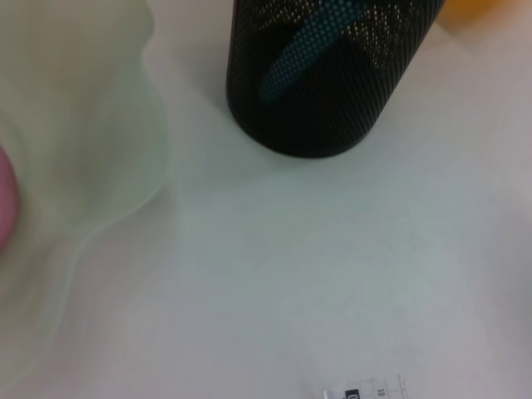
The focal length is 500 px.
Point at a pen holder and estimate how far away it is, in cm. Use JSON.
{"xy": [332, 83], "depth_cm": 20.9}
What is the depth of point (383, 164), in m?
0.253
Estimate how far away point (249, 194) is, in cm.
23.7
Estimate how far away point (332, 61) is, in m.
0.198
